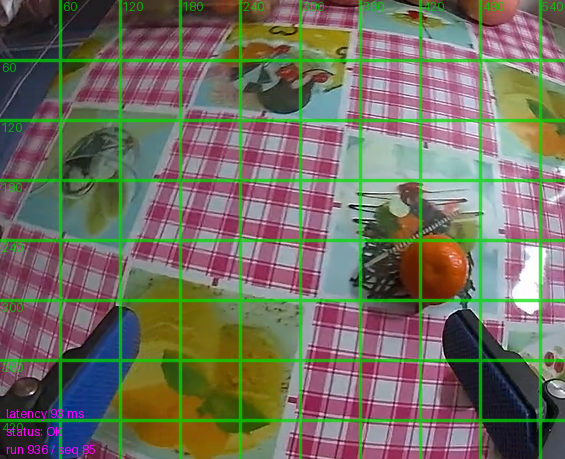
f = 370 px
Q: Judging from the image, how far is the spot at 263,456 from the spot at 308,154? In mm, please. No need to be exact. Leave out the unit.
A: 196
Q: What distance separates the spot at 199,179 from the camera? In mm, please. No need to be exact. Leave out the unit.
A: 246
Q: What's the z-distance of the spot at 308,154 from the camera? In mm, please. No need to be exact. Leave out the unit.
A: 248
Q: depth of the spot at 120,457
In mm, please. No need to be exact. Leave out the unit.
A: 176
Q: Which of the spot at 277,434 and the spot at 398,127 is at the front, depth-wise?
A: spot at 277,434
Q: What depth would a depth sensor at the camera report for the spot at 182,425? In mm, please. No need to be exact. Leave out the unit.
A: 185
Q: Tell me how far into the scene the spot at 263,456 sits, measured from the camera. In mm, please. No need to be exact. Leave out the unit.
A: 177
